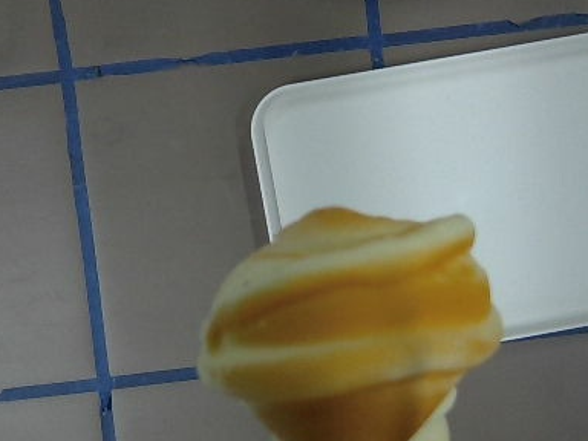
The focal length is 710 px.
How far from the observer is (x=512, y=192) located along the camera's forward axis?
0.552m

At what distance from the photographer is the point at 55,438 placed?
0.557 metres

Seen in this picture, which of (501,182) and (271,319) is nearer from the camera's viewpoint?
(271,319)

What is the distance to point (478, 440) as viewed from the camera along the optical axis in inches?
22.26

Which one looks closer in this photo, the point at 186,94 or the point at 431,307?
the point at 431,307

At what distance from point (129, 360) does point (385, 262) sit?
1.510 ft

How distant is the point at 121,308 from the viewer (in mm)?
552

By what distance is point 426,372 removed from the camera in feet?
0.413

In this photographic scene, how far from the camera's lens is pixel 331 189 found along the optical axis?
549 millimetres

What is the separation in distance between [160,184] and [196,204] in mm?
32

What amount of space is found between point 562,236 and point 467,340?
18.24 inches

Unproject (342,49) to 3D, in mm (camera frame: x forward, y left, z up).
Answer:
(545, -37, 131)

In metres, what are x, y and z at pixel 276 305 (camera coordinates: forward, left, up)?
(0.127, 0.003, -0.015)

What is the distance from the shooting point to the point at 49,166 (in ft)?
1.785

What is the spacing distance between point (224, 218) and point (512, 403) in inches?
10.59

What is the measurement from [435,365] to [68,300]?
0.471 metres

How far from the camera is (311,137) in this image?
1.791 feet

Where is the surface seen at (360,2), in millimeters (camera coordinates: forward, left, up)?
(543, -51, 167)

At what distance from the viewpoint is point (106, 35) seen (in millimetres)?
539

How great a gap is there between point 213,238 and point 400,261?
428 mm

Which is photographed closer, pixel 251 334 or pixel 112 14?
pixel 251 334
